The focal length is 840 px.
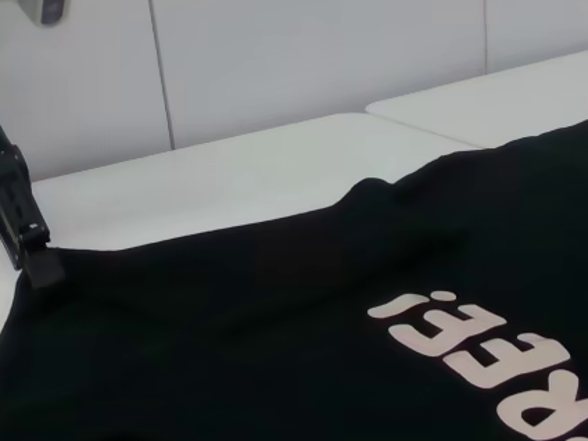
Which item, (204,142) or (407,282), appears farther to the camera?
(204,142)

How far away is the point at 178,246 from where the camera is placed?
558mm

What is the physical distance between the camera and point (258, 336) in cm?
44.2

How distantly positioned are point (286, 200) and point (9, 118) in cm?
28.8

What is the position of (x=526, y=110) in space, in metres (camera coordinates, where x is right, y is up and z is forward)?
(0.226, 0.108, 0.826)

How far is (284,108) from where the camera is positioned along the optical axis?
0.893m

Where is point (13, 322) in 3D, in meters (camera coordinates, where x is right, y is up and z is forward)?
(-0.161, -0.058, 0.483)

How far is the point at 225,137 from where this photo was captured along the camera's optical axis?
2.851 feet

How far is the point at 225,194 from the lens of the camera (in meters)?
0.681

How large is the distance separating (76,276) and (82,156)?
0.987ft

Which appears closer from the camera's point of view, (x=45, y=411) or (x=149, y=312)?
(x=45, y=411)

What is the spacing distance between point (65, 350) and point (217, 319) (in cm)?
8.2

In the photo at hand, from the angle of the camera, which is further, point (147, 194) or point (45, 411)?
point (147, 194)

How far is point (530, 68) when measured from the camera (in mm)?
987

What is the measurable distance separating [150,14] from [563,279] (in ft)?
1.594

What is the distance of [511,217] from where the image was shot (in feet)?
1.862

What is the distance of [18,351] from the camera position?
0.452 metres

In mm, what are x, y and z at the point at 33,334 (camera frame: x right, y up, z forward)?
(-144, -63, 467)

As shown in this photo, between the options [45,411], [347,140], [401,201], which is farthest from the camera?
[347,140]

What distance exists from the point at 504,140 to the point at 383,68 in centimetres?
23.5

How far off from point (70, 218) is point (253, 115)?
277 mm

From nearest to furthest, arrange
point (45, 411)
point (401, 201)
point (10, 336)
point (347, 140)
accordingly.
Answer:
point (45, 411) < point (10, 336) < point (401, 201) < point (347, 140)

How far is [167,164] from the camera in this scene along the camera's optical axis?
2.555 feet
